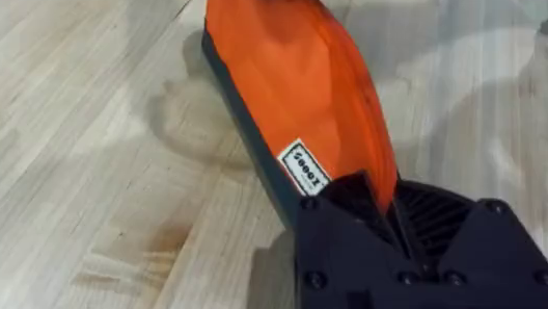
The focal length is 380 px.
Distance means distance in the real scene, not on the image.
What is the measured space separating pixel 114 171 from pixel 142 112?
1.90 inches

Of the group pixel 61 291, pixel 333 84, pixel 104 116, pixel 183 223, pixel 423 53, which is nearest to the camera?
pixel 333 84

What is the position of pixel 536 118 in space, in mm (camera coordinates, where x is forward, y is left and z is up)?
(354, -253, 35)

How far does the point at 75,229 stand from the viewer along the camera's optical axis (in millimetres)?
224

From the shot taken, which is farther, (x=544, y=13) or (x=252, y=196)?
(x=544, y=13)

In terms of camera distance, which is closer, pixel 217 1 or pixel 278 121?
pixel 278 121

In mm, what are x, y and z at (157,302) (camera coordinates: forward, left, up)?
(212, 64, -81)

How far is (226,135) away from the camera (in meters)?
0.275

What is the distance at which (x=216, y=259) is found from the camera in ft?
0.754

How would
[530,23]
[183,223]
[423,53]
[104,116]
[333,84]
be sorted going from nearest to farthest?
[333,84]
[183,223]
[104,116]
[423,53]
[530,23]

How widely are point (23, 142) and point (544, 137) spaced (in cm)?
42.1

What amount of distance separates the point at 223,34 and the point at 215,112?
0.204 feet

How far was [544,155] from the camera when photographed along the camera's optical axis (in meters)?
0.331

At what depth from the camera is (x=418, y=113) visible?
325 millimetres

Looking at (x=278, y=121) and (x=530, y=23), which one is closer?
(x=278, y=121)

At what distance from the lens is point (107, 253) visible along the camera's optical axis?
8.68 inches

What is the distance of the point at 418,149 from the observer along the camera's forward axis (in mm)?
306

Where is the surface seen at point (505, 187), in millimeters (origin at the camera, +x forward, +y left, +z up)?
(304, -191, -27)

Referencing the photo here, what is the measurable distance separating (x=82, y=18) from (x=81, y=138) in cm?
11.2

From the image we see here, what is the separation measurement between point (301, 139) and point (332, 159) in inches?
0.88

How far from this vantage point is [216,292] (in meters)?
0.220

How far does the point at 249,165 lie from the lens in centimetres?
26.6

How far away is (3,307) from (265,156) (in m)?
0.161
